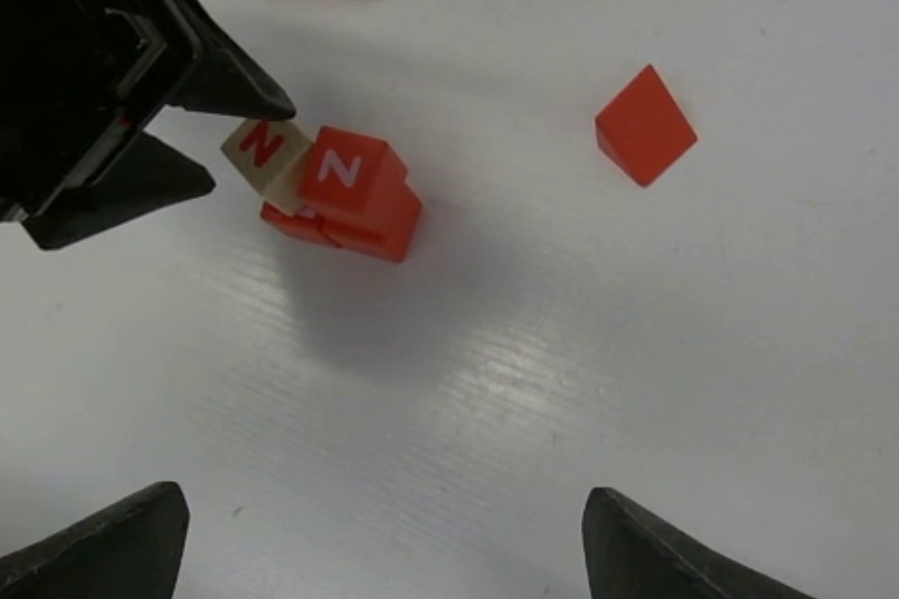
Prompt: Which of the image's two halves, left or right, should you print if you want the red block seen at column 305, row 228 in the print?
[A] right
[B] left
Response: [B] left

Prompt: Is the right half of the image free of the red block seen at column 305, row 228?
[A] no
[B] yes
Response: [B] yes

